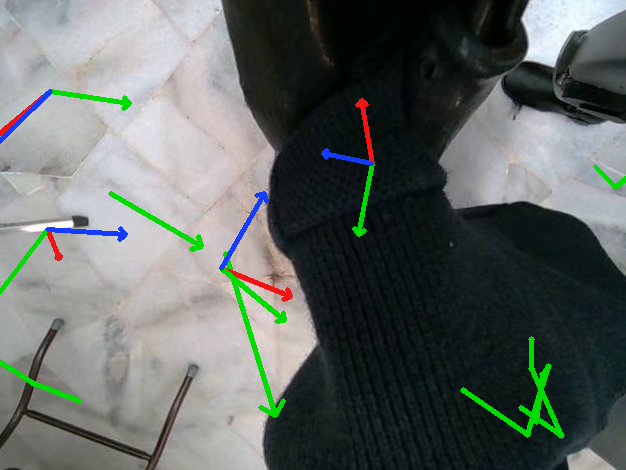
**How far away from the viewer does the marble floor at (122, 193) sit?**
92.8cm

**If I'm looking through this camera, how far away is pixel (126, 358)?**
106.6cm

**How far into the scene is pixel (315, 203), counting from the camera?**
6.1cm

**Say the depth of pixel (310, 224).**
6.1cm

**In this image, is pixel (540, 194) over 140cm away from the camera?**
no

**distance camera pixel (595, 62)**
35.6cm

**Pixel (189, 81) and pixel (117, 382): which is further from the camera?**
pixel (117, 382)

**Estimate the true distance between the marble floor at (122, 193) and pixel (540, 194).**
86.4cm

